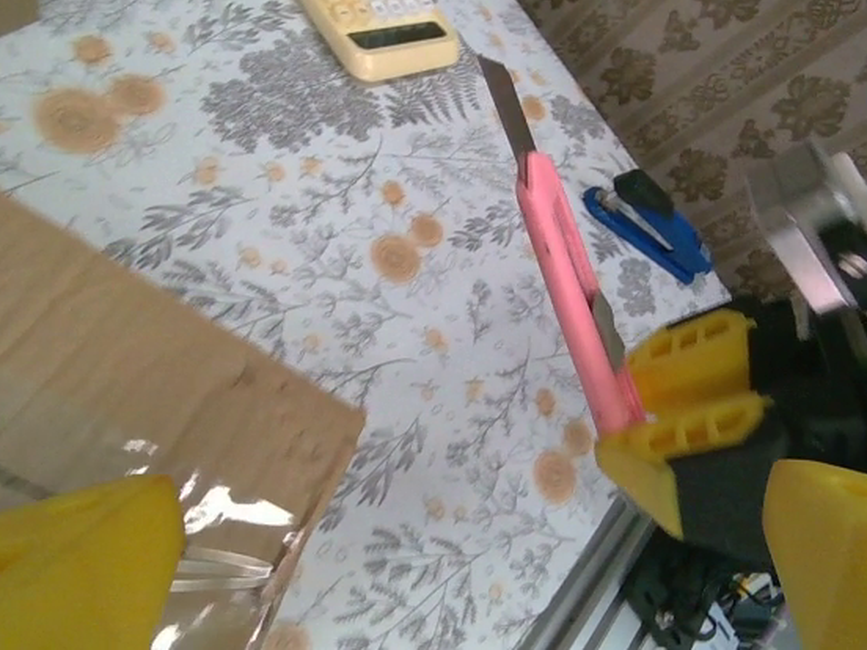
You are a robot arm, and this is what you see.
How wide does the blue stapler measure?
6 cm
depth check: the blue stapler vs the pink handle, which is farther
The blue stapler
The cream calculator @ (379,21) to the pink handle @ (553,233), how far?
38 cm
